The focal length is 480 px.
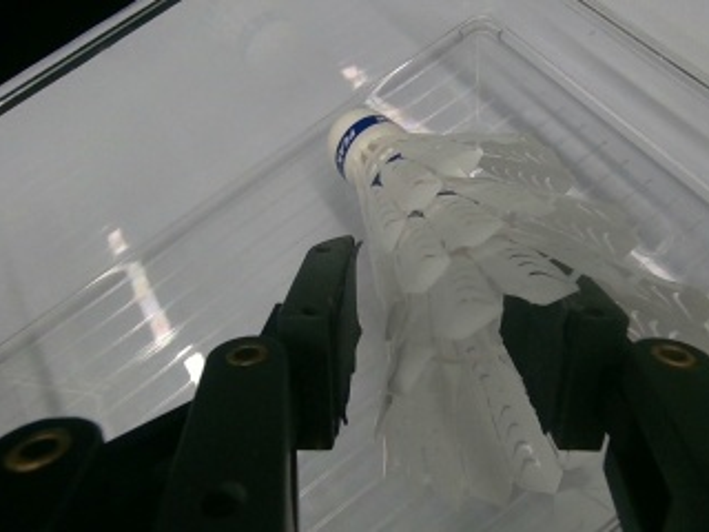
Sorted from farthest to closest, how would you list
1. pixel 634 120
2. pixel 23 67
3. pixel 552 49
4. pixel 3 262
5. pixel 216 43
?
pixel 23 67 → pixel 216 43 → pixel 3 262 → pixel 552 49 → pixel 634 120

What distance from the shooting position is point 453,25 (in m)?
0.207

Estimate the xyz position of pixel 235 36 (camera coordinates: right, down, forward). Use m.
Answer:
(-0.056, -0.110, 0.234)

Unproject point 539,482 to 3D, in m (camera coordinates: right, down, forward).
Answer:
(0.046, 0.054, 0.116)

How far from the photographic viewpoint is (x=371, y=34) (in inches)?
8.48

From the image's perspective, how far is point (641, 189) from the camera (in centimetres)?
15.9

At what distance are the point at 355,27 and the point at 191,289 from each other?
5.37 inches

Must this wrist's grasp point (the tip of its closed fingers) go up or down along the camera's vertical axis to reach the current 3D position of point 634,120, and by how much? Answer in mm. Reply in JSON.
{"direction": "up", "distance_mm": 61}

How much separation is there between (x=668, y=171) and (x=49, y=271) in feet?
0.790

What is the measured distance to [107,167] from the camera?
22.1 centimetres

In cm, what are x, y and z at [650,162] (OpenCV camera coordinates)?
(10.5, -3.7, 16.2)

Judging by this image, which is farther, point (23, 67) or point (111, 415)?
point (23, 67)

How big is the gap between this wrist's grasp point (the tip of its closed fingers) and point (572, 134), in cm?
10.5

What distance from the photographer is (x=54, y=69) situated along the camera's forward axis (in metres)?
0.254

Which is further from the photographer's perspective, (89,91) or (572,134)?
(89,91)

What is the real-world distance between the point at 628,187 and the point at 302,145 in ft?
0.409

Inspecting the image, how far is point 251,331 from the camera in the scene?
0.173 meters

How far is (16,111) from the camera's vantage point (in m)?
0.249

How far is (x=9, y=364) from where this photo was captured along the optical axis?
192mm

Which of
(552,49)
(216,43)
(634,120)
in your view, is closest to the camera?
(634,120)

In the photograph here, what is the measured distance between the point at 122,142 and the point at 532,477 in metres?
0.213

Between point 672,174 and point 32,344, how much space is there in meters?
0.244

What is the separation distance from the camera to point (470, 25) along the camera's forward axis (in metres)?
0.204

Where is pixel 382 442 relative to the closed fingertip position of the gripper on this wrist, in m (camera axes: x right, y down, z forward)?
(-0.010, 0.046, 0.033)

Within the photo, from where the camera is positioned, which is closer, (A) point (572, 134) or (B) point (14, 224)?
(A) point (572, 134)

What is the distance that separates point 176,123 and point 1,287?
9.8cm

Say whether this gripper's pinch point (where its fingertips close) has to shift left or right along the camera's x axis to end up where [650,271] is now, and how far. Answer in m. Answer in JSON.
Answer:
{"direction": "right", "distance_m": 0.077}
